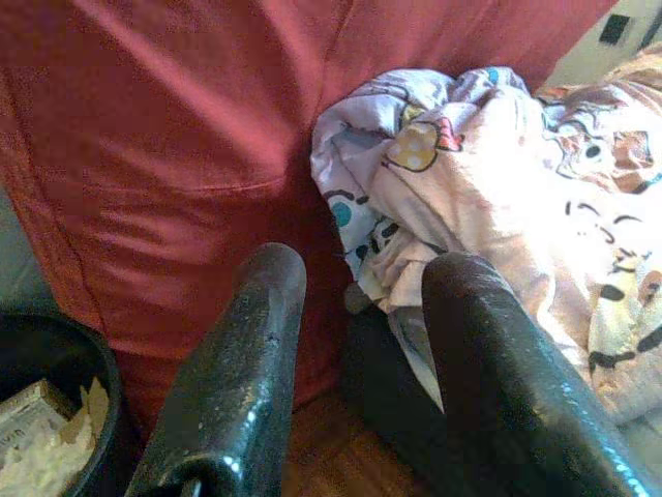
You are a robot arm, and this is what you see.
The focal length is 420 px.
Estimate the distance between the camera and the surface at <385, 37>. In m, please. Just the number.

0.463

Is it the surface at <160, 144> or the surface at <167, 304> that's closer to the camera?

surface at <160, 144>

For this image, is the camera closer to the surface at <144, 263> or not, when compared with the surface at <559, 114>?

Yes

For this image, is the surface at <104, 374> less than 0.3 m away from the camera?

No

What's the distance between the surface at <559, 114> and the surface at <160, 144> in m? Just the number.

0.709

What's the depth of the surface at <169, 249> in this frame in m? Just the number.

0.443

